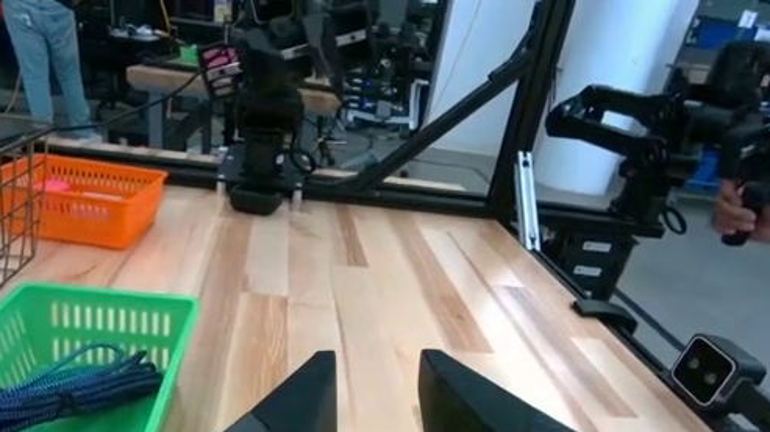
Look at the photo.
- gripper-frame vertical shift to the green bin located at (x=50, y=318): down 7.5 centimetres
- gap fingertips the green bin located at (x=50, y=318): 28.7 centimetres
